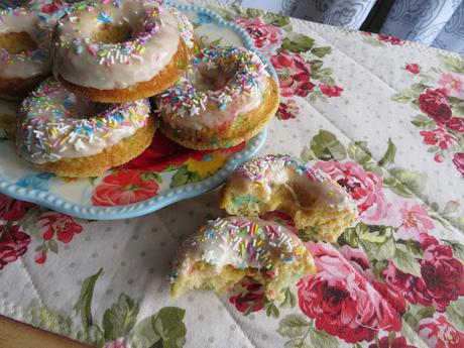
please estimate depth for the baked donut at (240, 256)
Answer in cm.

about 35.2 cm

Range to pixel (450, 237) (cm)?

about 40.4 cm

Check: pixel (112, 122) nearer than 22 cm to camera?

no

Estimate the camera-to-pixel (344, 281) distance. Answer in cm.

about 37.2 cm

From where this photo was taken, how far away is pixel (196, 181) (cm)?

about 38.0 cm

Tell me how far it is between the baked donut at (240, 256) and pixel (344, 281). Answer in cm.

about 6.7 cm

